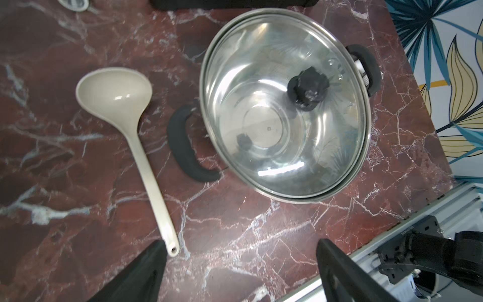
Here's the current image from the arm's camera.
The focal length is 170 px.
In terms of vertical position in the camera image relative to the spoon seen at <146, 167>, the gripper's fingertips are further down.
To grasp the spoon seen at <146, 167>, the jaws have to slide left.
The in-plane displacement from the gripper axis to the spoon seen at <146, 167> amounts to 14.8 cm left and 5.5 cm down.
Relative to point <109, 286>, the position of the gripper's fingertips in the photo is higher.
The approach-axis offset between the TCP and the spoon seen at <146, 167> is 16.3 cm.
